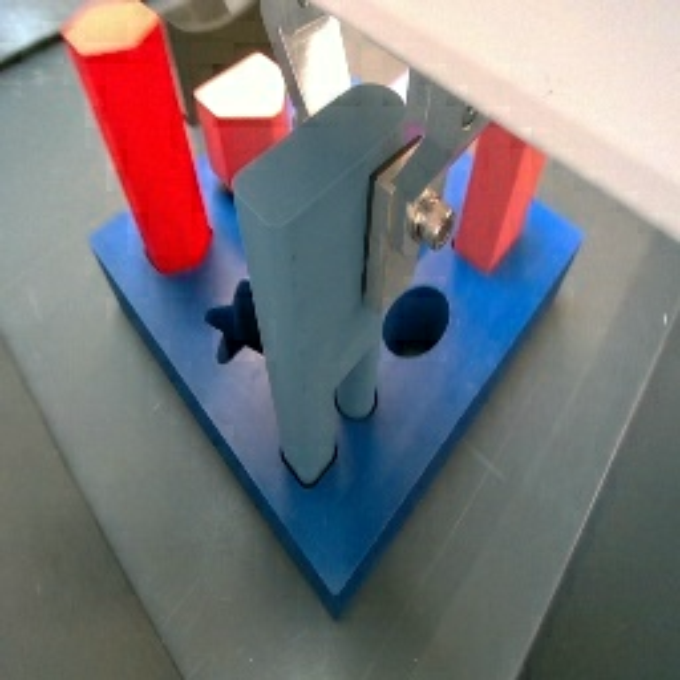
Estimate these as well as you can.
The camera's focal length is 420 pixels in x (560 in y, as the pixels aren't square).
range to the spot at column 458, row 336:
0.23 m
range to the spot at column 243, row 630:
0.21 m
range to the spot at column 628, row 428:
0.25 m
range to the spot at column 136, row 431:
0.26 m
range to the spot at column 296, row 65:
0.13 m
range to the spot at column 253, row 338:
0.24 m
